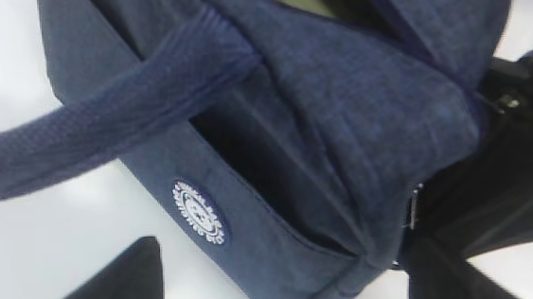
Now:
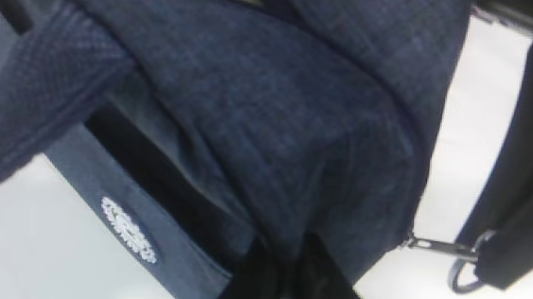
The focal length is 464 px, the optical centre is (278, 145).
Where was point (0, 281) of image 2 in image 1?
[43, 259]
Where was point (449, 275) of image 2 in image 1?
hidden
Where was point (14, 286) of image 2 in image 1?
[56, 264]
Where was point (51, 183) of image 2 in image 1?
[97, 173]
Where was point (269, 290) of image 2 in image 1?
on the gripper
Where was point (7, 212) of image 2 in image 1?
[54, 196]
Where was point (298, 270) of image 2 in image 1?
on the gripper
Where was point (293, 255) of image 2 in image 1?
on the gripper
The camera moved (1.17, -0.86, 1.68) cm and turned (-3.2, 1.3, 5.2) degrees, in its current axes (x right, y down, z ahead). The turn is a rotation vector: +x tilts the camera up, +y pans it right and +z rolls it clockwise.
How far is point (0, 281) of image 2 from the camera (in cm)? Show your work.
In image 1: (43, 259)
Lens distortion: small
Without the rotation = (43, 259) rotated by (3.2, -1.3, -5.2) degrees = (43, 254)
Disparity in x = 43 - 0 = 43 px
Pixels from centre = 43 - 278 = -235 px
Depth = (focal length * move right - pixels from centre * move ahead) / disparity = (464 * 1.17 - (-235) * 1.68) / 43 = (542.88 - (-394.8)) / 43 = 937.68 / 43 = 21.8 cm
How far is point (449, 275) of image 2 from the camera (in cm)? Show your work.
In image 1: hidden, so can't triangulate
Estimated depth ~ 24.0 cm
